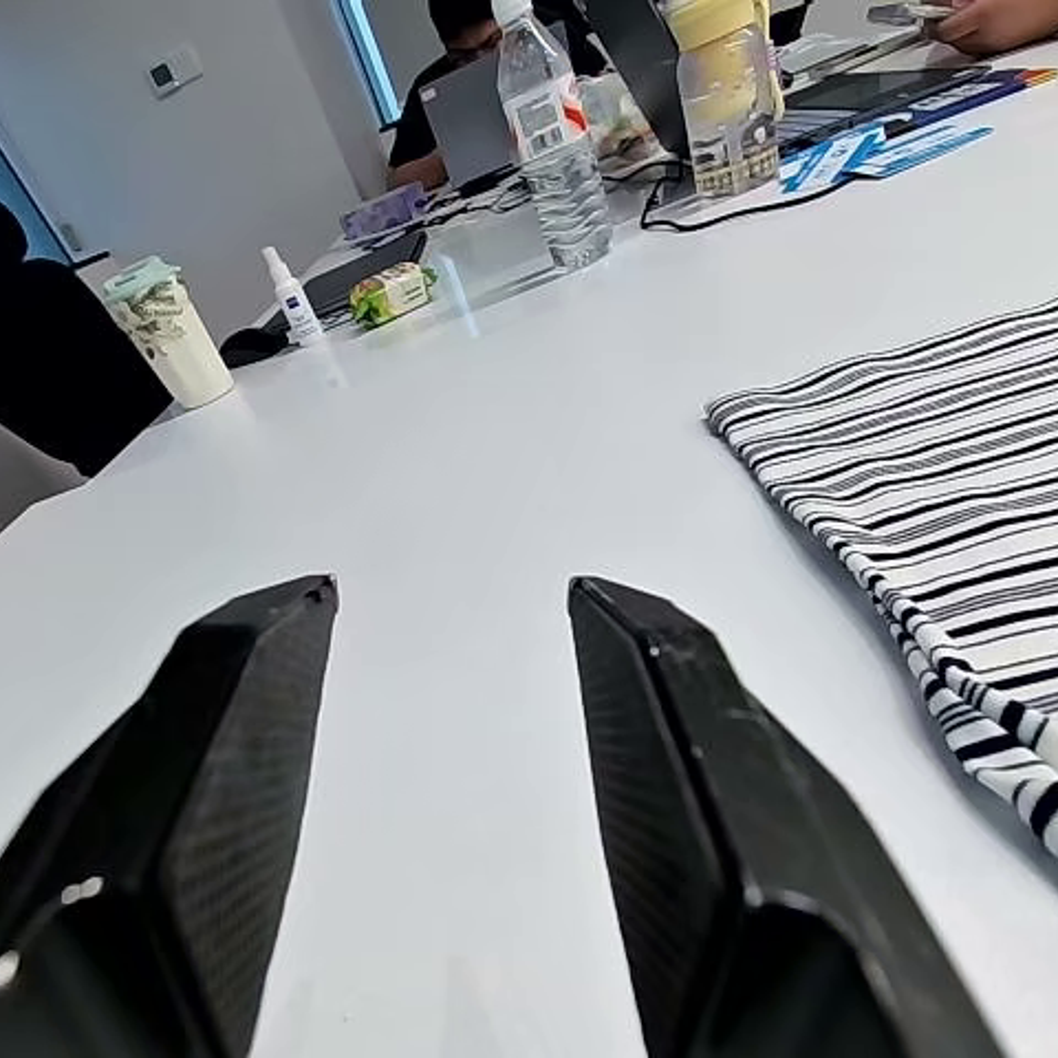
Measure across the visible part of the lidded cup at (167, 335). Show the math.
Real size ≈ 7.8 cm
Opposite edges: (141, 351), (200, 316)
Apparent size = √((200 - 141)² + (351 - 316)²) = 69 px
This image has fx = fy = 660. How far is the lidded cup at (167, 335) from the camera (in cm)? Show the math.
Depth = focal length · real size / apparent size = 660 · 7.8 / 69 = 74.6 cm
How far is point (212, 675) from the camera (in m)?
0.07
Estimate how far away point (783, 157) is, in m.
0.69
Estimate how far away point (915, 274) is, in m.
0.38
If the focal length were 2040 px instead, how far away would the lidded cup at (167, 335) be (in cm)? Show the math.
Depth = focal length · real size / apparent size = 2040 · 7.8 / 69 = 230.6 cm
